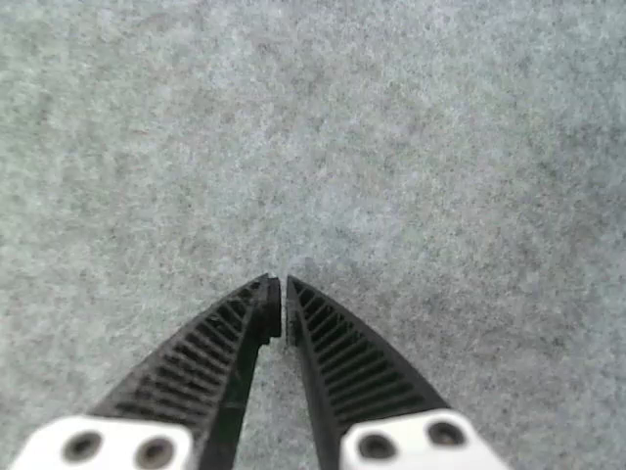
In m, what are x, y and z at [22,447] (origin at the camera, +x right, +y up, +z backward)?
(-0.081, -0.062, -0.125)

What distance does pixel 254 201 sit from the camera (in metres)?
0.14

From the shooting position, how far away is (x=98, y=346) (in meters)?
0.13

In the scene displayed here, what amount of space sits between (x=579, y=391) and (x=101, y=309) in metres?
0.15

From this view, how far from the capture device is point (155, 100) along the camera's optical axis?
0.443 ft

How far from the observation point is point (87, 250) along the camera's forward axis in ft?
0.43

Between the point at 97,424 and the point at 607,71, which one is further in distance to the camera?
the point at 607,71

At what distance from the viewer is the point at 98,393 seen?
0.422 feet

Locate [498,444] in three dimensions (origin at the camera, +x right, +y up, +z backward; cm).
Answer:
(5.9, -6.6, -13.8)

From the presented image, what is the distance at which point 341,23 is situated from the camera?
0.461 ft

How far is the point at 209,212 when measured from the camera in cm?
13.4

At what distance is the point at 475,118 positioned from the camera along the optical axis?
143 millimetres

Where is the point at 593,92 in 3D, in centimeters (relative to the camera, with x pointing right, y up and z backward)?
(9.4, 4.5, -14.6)

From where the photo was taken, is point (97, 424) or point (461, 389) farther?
point (461, 389)

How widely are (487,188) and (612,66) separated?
6.0 cm

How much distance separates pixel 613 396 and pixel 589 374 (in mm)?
11

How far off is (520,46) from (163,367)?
0.14 meters

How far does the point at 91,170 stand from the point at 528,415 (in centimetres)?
15.3

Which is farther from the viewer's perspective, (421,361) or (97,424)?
(421,361)

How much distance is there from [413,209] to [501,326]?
0.05 meters

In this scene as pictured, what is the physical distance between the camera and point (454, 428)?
2.90 inches
